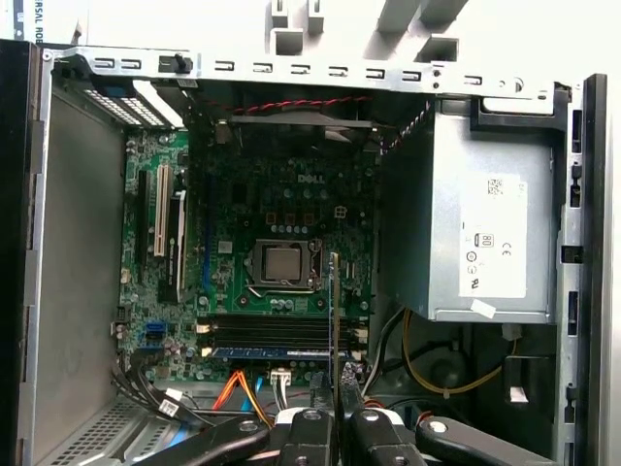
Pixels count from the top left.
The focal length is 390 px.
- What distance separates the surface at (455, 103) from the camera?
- The camera is 9.4 inches from the surface at (455, 103).
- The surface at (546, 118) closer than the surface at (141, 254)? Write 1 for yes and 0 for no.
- 1
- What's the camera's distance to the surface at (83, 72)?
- Around 9.5 inches.
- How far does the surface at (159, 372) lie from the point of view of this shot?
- About 14.4 inches from the camera.
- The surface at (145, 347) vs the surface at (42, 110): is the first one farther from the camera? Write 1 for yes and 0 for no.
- 1
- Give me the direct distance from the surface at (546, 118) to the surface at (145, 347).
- My estimate is 14.7 inches.
